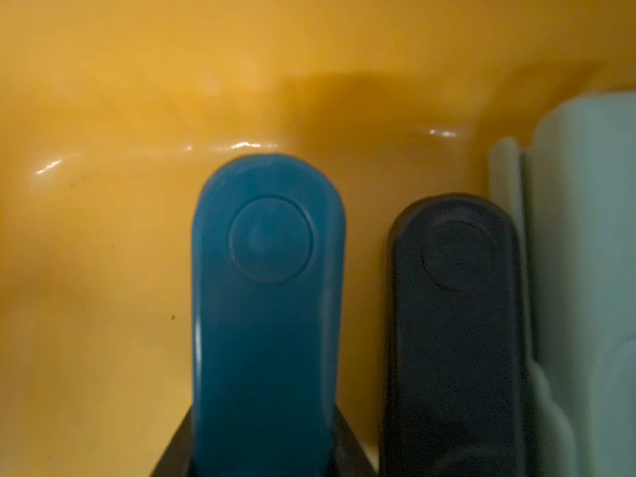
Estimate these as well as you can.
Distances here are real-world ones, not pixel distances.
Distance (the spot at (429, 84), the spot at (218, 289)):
8.1 cm.
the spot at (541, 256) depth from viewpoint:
9.4 cm.
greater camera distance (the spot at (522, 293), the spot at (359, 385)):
The spot at (359, 385).
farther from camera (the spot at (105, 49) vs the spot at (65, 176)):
The spot at (65, 176).
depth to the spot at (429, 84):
10.0 cm.
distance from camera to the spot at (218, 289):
6.4 cm.
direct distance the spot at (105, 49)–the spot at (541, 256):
12.6 cm.
